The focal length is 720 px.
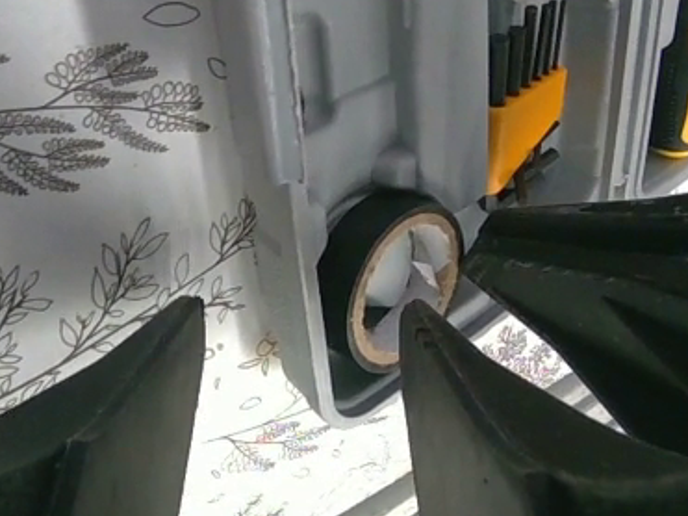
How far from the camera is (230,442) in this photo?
0.599 feet

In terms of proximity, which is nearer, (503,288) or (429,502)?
(429,502)

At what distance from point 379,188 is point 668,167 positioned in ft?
0.44

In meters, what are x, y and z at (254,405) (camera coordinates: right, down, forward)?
(-0.023, 0.037, 0.184)

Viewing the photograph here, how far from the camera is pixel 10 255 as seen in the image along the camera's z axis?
0.409ft

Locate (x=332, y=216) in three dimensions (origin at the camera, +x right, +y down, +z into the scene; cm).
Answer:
(-0.3, -0.9, 16.0)

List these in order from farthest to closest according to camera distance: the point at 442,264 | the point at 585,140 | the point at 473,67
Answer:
the point at 585,140, the point at 442,264, the point at 473,67

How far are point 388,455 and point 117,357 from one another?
14.8 cm

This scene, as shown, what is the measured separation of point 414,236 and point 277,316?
3.8 centimetres

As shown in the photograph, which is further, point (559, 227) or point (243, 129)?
point (559, 227)

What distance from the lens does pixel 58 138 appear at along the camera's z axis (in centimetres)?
12.3

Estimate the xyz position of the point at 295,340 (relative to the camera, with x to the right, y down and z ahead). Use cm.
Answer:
(-1.1, 1.8, 16.0)

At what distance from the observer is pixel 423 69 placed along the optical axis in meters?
0.15

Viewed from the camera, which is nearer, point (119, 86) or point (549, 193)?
point (119, 86)

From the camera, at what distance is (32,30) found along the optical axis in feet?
0.37

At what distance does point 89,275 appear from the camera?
13.8cm

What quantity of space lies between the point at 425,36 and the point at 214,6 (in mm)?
45

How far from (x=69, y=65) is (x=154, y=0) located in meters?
0.02

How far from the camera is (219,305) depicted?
163 millimetres

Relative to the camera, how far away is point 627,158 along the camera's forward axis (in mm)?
224

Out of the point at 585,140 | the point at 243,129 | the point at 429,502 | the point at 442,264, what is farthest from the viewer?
the point at 585,140

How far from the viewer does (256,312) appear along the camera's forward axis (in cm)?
17.3

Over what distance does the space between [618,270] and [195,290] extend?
88mm
